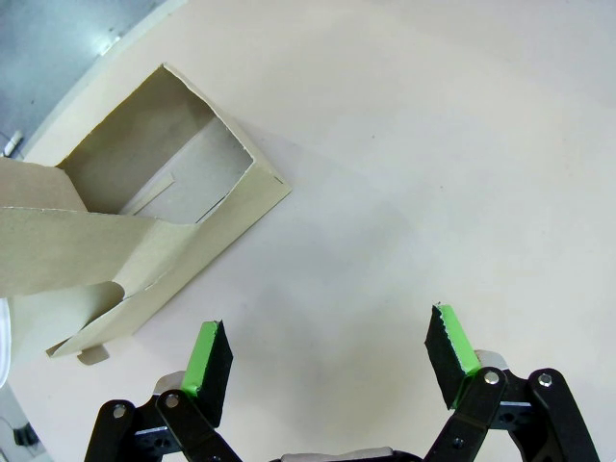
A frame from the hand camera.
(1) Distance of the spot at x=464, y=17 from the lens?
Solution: 23.0 centimeters
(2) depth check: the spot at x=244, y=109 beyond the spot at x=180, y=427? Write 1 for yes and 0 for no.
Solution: 1
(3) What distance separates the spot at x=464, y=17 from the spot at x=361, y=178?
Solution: 17.0 centimeters
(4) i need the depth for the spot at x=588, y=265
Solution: 20.7 centimeters
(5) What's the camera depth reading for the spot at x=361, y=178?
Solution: 23.6 centimeters
